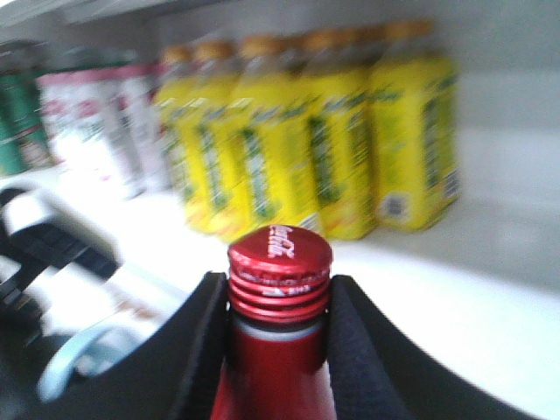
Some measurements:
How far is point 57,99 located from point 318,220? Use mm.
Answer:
Approximately 516 millimeters.
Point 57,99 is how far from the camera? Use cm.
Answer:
Approximately 70.7 centimeters.
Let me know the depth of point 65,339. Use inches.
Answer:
Approximately 10.0 inches.
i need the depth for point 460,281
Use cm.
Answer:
Approximately 37.0 centimeters.
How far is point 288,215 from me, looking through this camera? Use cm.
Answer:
Approximately 40.2 centimeters.
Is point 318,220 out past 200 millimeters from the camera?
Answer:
Yep.
